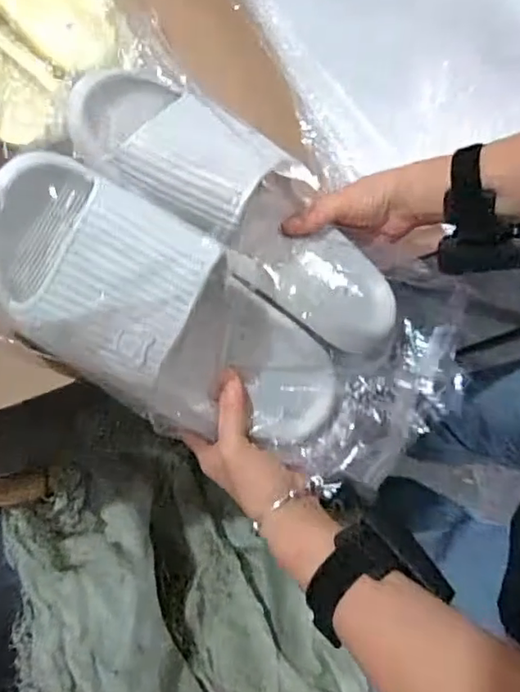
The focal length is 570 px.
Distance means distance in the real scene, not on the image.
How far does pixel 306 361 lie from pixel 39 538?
45.4 centimetres

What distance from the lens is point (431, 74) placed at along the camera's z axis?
1.968ft

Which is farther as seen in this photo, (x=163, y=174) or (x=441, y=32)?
(x=441, y=32)

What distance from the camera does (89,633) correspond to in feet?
2.252

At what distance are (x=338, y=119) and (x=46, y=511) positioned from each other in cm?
56.9

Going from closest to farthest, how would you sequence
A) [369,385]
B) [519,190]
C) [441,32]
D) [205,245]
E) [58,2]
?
[205,245] < [519,190] < [369,385] < [58,2] < [441,32]

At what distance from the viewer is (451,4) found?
613 mm

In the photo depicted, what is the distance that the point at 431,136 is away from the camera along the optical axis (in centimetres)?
59.6

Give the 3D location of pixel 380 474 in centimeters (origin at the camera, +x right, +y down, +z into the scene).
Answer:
(8.1, 8.8, 43.4)

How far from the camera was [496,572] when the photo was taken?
0.711 m

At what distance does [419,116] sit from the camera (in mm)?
596

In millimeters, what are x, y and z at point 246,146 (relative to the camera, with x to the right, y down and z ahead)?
(-12, -142, 391)

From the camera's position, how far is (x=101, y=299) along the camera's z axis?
13.09 inches

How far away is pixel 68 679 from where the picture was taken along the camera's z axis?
660 mm

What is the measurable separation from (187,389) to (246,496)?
0.083 metres

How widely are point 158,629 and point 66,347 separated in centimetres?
73.9

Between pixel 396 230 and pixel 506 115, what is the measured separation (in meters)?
0.233

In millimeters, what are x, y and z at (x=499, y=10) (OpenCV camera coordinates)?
(253, -367, 617)

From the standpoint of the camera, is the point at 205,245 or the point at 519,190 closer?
the point at 205,245

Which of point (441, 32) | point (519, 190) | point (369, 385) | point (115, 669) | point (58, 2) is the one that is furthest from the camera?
point (115, 669)

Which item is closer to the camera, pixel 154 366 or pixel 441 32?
pixel 154 366

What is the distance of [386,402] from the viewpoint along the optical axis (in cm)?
48.0

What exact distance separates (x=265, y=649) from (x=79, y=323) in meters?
0.832
